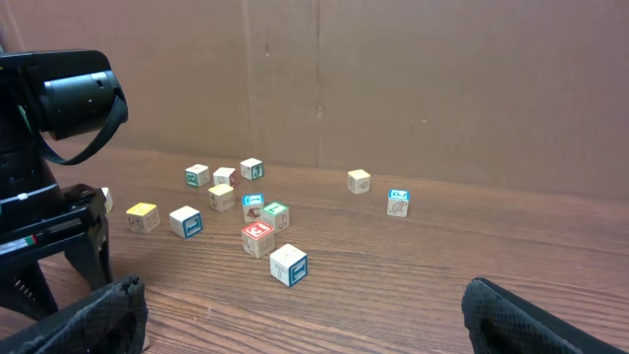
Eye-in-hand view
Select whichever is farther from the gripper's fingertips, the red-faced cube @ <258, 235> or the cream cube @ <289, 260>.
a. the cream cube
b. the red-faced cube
b. the red-faced cube
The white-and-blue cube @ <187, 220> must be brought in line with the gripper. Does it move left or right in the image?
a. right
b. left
a. right
